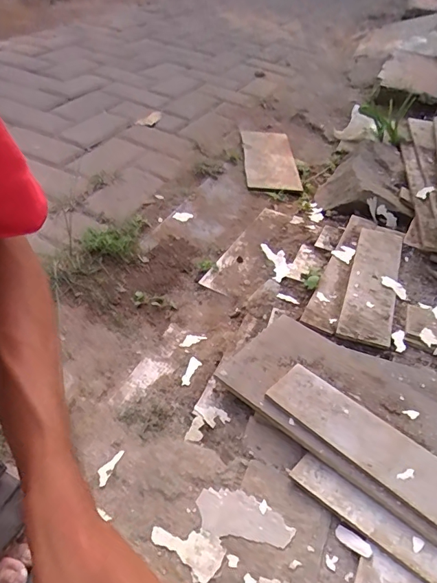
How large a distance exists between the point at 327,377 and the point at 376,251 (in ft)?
1.04

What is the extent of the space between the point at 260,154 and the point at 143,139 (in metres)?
0.32

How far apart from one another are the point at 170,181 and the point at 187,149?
0.616 ft

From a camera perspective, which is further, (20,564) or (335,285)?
(335,285)

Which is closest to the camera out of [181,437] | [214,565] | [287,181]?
[214,565]

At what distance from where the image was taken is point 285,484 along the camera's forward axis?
19.52 inches

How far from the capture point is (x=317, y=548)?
444mm

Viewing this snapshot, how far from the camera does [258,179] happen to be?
3.536 ft

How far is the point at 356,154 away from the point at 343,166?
0.133 feet

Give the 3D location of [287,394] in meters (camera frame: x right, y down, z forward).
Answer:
(0.083, 0.124, 0.540)

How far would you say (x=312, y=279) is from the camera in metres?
0.75

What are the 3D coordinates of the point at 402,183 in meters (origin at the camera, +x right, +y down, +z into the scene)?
(0.393, -0.230, 0.955)

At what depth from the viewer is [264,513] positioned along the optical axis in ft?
1.52

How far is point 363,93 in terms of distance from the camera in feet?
5.27

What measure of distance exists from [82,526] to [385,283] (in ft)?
1.97

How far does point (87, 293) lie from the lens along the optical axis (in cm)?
71.6

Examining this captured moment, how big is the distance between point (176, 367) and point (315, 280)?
10.97 inches

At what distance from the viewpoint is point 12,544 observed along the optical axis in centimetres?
39.6

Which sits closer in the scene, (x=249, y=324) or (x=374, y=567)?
(x=374, y=567)

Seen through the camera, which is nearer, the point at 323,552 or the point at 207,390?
the point at 323,552

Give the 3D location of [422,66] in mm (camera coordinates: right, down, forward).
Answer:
(740, -814, 1623)

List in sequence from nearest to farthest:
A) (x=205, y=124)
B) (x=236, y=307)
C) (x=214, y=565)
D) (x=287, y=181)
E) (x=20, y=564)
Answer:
(x=20, y=564)
(x=214, y=565)
(x=236, y=307)
(x=287, y=181)
(x=205, y=124)

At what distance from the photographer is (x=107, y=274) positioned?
0.77 metres
